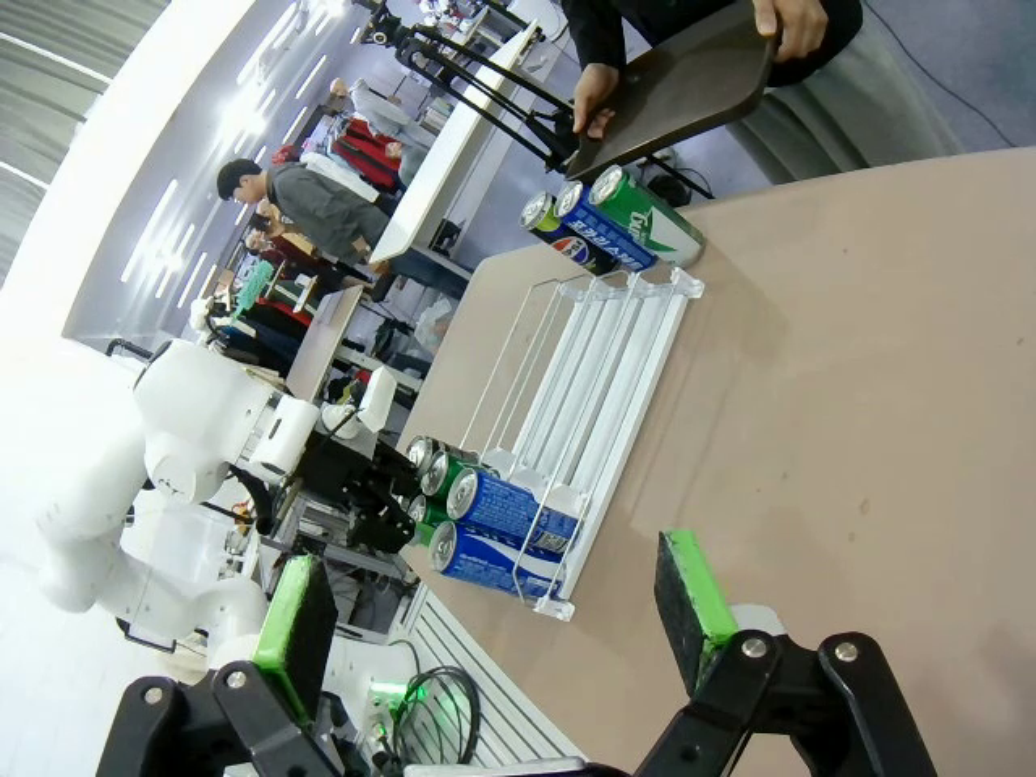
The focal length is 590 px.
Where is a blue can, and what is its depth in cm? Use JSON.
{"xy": [573, 209], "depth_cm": 63.8}
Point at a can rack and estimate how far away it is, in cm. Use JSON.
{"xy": [591, 363], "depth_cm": 70.5}
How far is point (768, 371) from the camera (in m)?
0.482
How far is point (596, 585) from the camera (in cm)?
55.2
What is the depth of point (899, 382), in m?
0.367
